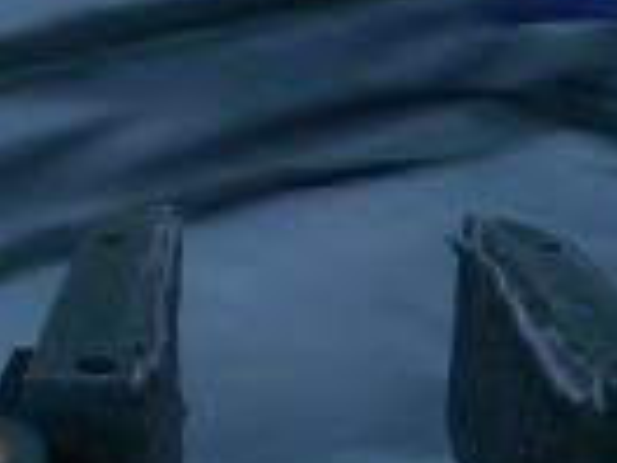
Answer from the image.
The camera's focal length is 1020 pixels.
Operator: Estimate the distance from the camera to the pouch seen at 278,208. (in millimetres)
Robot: 232mm
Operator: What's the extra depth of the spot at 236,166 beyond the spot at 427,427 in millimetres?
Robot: 44mm
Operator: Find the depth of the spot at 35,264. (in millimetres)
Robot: 216mm
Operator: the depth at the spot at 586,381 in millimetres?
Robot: 77mm
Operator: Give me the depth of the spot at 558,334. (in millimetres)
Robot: 83mm
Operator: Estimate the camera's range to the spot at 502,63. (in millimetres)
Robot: 258mm
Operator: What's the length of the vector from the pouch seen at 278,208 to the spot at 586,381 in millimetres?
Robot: 158mm
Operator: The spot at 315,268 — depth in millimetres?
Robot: 220mm
